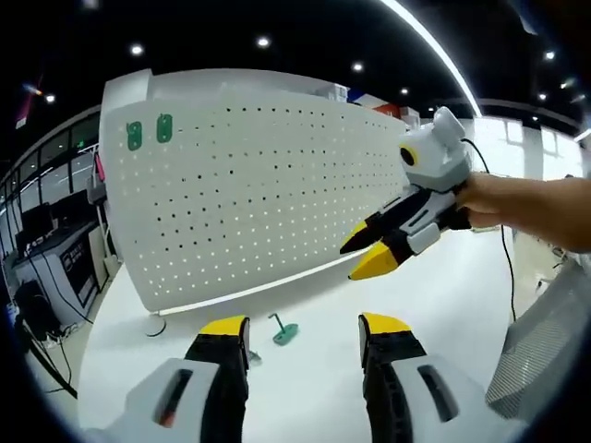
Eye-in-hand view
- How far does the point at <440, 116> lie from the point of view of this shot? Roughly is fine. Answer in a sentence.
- The depth of the point at <440, 116> is 5 in.
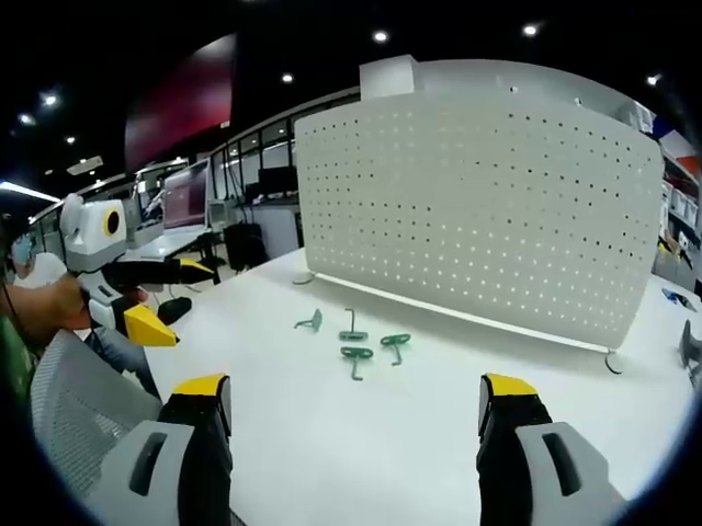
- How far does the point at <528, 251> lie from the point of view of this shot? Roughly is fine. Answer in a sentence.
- The depth of the point at <528, 251> is 11 in.
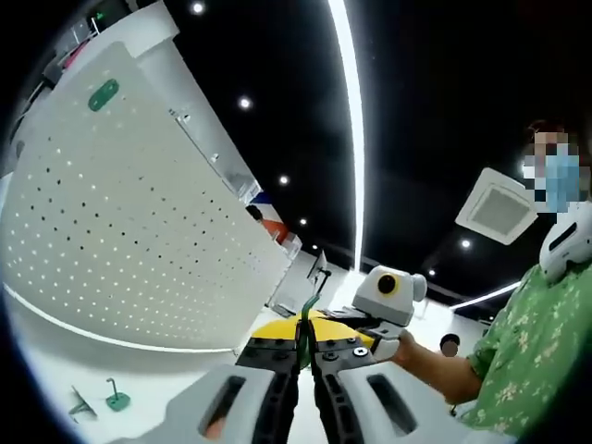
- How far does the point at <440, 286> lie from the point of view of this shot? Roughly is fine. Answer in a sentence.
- The depth of the point at <440, 286> is 150 in.
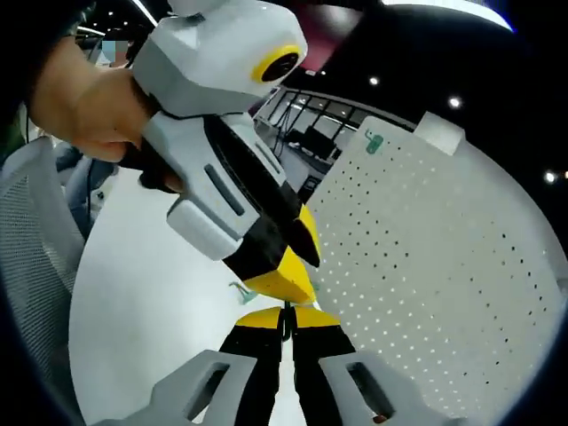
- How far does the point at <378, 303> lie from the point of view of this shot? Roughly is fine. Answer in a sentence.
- The depth of the point at <378, 303> is 10 in.
